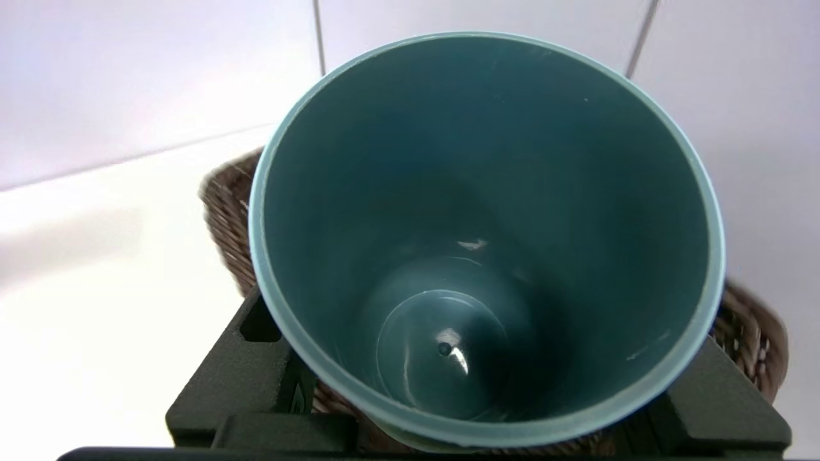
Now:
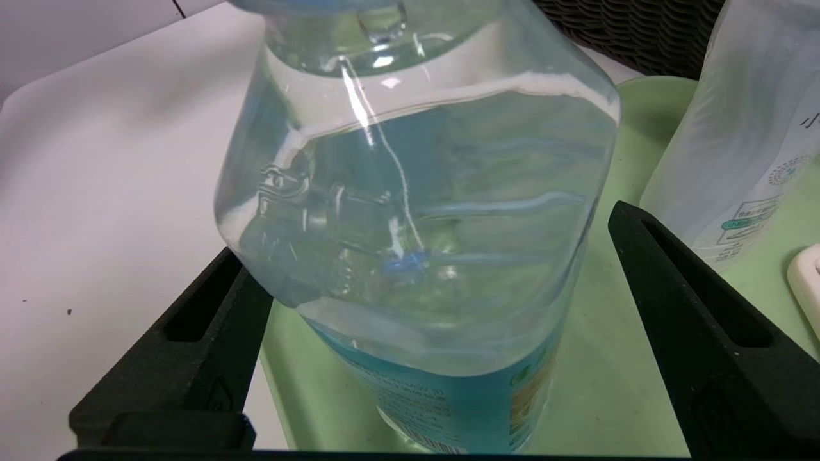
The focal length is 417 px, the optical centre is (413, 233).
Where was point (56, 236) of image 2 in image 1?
out of view
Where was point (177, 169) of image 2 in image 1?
out of view
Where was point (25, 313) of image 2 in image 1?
out of view
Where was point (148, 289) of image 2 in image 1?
out of view
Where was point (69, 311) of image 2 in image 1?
out of view
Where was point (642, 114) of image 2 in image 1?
out of view
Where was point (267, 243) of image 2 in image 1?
out of view
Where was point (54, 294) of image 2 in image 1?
out of view
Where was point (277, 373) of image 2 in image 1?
out of view
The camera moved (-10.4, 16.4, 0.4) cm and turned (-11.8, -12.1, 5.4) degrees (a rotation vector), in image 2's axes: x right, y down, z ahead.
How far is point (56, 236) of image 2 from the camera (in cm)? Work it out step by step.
Match in image 1: out of view, so can't triangulate
Estimated depth ≈ 27.8 cm
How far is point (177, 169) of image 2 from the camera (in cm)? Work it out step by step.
Match in image 1: out of view, so can't triangulate
Estimated depth ≈ 30.0 cm
